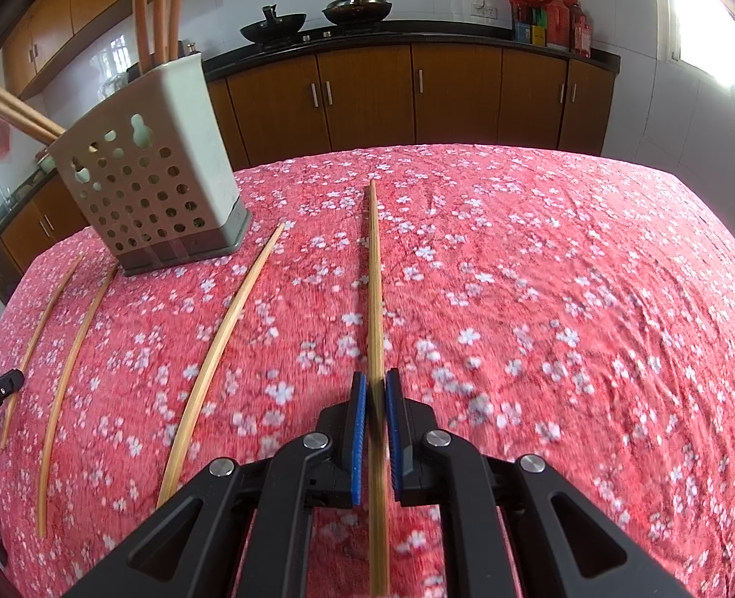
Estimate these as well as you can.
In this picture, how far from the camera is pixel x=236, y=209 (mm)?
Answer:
Approximately 214 mm.
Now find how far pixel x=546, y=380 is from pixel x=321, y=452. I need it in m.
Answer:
It's about 0.107 m.
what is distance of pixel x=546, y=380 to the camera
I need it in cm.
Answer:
12.1 cm, roughly.
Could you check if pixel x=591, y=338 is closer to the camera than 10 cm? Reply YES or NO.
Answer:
NO.
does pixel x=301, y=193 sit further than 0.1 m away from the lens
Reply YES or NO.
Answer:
YES.
